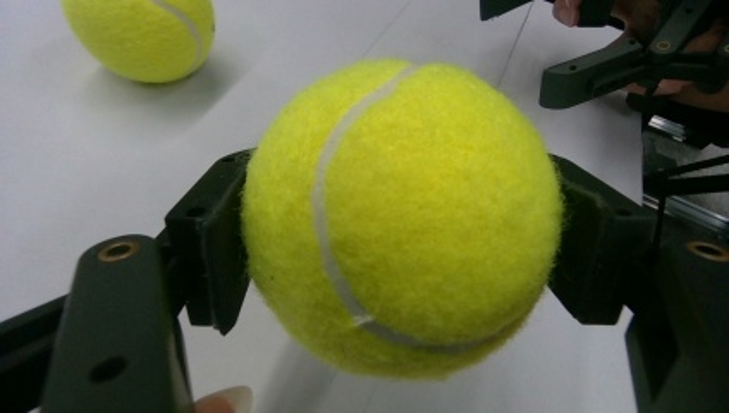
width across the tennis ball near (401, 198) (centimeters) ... 6.6
